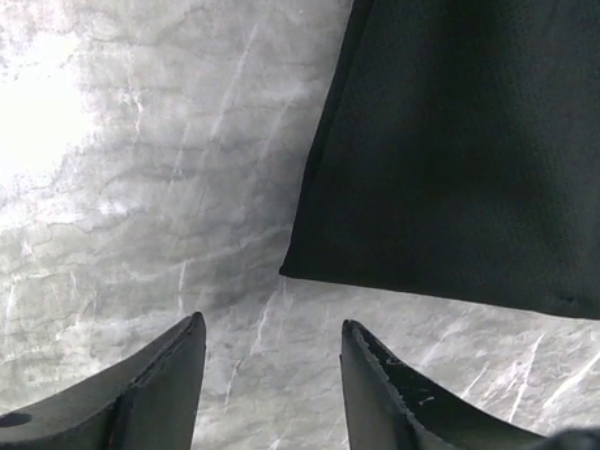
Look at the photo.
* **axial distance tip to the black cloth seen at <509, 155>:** 45 millimetres.
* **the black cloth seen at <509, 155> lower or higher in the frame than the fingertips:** Higher.
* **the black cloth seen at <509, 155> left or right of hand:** Right.
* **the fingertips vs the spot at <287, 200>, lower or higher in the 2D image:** Lower.
